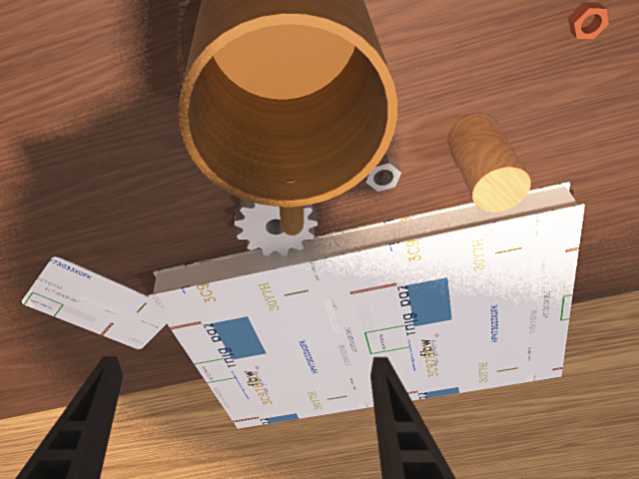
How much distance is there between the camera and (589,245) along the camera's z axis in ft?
1.13

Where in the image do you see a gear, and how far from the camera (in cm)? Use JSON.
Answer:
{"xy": [270, 231], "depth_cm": 30.4}

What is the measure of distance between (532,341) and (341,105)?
0.756 feet

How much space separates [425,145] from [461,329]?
0.14 m

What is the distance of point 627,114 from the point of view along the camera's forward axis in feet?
0.93

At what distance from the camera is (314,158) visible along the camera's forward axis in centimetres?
21.9

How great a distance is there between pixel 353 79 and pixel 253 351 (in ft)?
0.66

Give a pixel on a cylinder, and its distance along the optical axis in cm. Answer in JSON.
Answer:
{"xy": [488, 163], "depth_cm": 24.7}

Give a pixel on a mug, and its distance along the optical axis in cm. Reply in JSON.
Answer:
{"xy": [287, 101], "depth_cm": 25.5}

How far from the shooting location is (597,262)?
0.36m

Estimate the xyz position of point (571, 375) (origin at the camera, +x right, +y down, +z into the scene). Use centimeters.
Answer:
(19.6, 10.6, 44.5)

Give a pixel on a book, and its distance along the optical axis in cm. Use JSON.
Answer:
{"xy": [383, 299], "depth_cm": 33.5}

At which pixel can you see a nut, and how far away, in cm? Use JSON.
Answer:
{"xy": [385, 179], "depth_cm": 29.3}

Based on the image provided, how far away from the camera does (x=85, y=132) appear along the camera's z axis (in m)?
0.26

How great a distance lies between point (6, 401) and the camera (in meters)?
0.42

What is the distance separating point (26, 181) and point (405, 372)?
0.27 metres

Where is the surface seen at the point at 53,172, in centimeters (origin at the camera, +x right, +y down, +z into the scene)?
(-13.8, -3.5, 27.8)

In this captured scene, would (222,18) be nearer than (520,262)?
Yes

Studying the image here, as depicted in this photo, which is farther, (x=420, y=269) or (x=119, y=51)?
(x=420, y=269)

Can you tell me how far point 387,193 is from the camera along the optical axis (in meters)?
0.30

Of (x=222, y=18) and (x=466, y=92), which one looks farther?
(x=466, y=92)

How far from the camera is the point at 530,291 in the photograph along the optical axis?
1.115 feet

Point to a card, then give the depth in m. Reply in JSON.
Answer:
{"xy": [95, 303], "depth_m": 0.348}
